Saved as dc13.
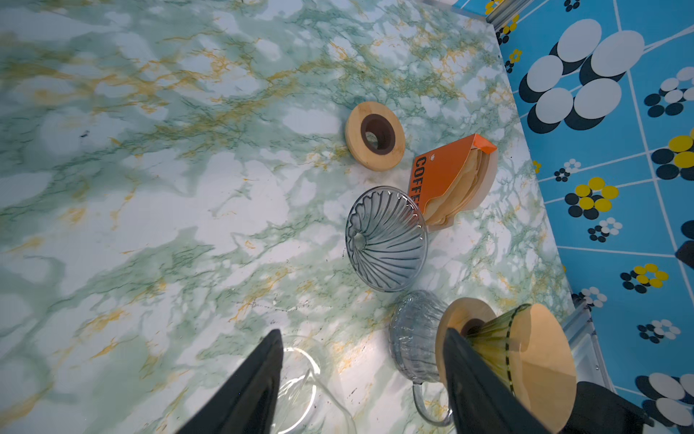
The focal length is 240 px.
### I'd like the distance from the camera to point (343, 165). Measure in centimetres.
35.7

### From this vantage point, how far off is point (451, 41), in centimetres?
53.4

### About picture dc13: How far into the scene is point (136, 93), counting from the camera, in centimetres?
25.4

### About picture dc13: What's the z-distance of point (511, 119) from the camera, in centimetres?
59.6

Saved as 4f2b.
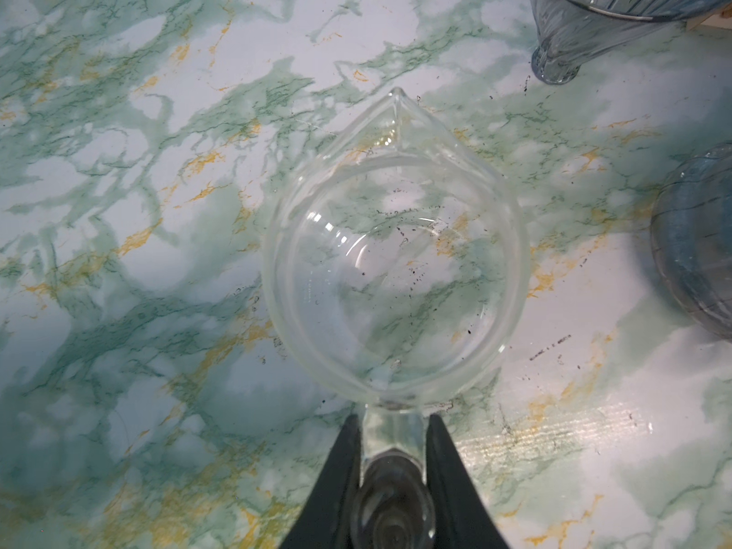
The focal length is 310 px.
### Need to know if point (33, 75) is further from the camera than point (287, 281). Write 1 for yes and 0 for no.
1

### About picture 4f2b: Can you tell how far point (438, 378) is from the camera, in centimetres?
18.3

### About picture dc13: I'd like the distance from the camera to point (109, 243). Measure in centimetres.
22.5

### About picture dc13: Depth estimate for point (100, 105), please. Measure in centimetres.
23.9

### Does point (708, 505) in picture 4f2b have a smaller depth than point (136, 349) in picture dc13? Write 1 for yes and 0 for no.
1

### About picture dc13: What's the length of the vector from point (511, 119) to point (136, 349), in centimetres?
75.0

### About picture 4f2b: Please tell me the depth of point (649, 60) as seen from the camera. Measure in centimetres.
18.4

